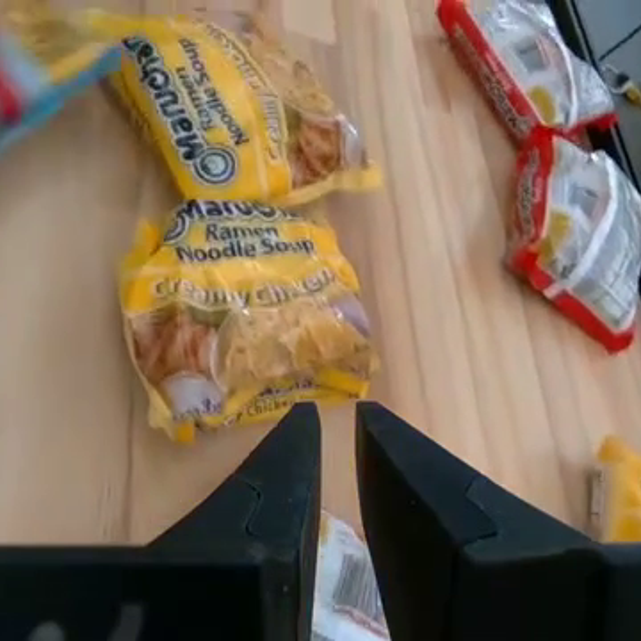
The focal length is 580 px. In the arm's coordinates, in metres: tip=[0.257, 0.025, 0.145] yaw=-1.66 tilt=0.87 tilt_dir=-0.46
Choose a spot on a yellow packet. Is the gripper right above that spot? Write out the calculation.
Yellow packet: pixel (253, 136)
Spot straight below the gripper: (161, 516)
Gap right in the image: about 0.022 m
Gap up in the image: about 0.183 m
Image right, in the arm's axes = (cos(yaw), sin(yaw)) = (cos(-1.66), sin(-1.66)) = (-0.089, -0.996)
Image up, in the arm's axes = (-sin(yaw), cos(yaw)) = (0.996, -0.089)
Move = gap right * image right + gap up * image up = 0.022 * (-0.089, -0.996) + 0.183 * (0.996, -0.089) = (0.180, -0.038) m
New position = tip + move = (0.257, 0.025) + (0.180, -0.038) = (0.437, -0.013) m
Length of the move = sqrt(0.180^2 + (-0.038)^2) = 0.184 m
Lined up (within 0.02 m)? 0.184 >= 0.02, so no
